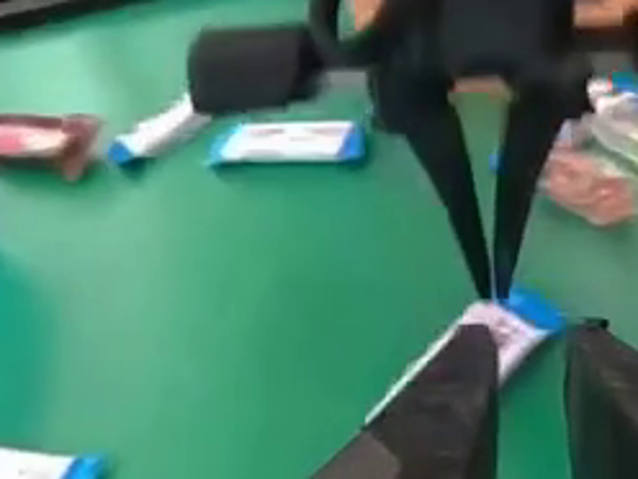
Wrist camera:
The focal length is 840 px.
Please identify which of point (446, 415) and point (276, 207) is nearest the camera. Point (446, 415)
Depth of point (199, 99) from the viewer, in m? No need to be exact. About 0.27 m
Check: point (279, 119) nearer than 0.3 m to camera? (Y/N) N
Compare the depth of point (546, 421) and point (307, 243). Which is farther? Point (307, 243)
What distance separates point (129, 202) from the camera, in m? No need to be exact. About 0.49 m
